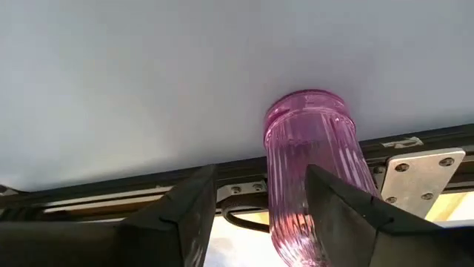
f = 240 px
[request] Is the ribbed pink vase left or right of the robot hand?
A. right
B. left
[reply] A.
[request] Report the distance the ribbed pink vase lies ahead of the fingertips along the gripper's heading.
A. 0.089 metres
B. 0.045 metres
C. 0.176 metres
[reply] B.
